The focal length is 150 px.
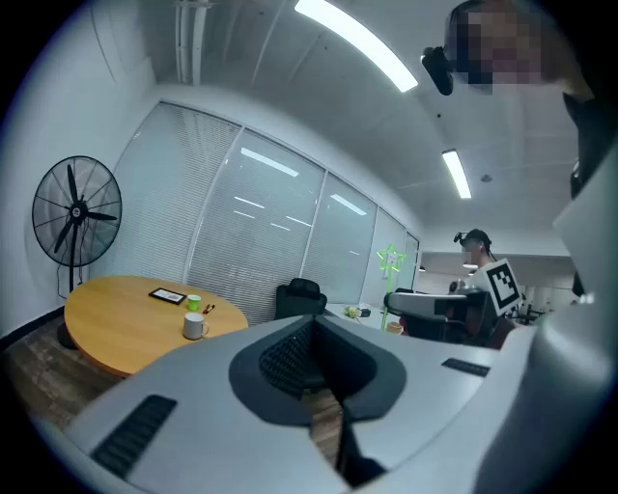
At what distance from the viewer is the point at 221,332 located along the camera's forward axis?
58.7cm

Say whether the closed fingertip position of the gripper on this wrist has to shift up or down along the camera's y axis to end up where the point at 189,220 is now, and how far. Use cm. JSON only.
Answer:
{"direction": "up", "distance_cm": 28.0}

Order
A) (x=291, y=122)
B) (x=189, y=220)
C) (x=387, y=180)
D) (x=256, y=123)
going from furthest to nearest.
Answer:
(x=387, y=180) > (x=291, y=122) > (x=256, y=123) > (x=189, y=220)

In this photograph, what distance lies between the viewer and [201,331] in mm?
469

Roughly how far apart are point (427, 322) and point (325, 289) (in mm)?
1654

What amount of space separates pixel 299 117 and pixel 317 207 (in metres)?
1.240

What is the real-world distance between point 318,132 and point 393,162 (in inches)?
65.21

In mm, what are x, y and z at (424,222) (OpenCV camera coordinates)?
(3091, -658, 3343)

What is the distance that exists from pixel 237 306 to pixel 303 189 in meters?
1.410

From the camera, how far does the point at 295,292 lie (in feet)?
4.507

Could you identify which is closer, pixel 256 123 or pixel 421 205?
pixel 256 123

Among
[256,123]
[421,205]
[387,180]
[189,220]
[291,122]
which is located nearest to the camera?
[189,220]

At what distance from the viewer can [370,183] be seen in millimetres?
2149

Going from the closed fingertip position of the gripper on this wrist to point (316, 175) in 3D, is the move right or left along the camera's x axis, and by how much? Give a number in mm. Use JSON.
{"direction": "right", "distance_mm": 62}

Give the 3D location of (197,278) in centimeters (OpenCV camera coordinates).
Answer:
(-100.4, 28.4, 109.2)

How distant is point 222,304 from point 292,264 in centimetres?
79.2

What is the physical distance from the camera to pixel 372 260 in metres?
2.164

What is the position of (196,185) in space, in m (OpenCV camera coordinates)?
(-1.015, -0.544, 1.049)

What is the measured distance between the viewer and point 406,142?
1838mm

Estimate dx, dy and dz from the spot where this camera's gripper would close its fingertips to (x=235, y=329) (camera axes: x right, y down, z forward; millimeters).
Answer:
(-406, 387, 550)

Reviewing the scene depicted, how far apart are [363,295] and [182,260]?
7.486 feet

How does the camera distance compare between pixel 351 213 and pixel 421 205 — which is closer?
pixel 351 213

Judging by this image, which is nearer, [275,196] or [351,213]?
[275,196]

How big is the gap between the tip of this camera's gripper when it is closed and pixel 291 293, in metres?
1.342

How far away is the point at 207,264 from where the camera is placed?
1.135 metres

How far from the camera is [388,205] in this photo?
2406mm

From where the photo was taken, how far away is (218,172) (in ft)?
3.707
